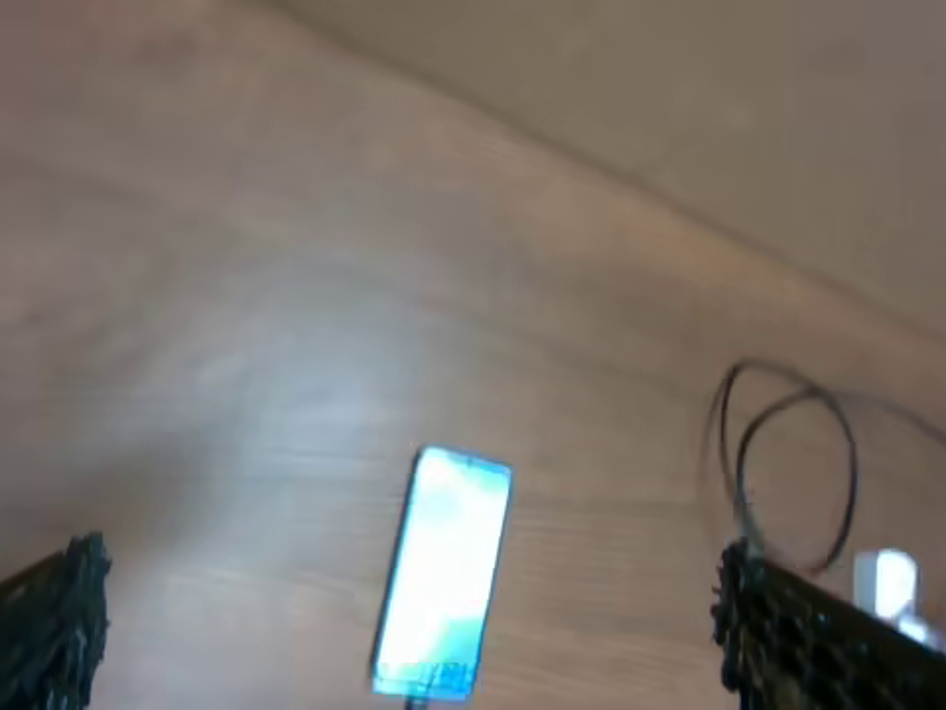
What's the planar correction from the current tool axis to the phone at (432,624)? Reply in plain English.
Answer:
It's 0.9 cm right and 28.2 cm down.
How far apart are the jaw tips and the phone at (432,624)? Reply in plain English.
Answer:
I estimate 37.0 cm.
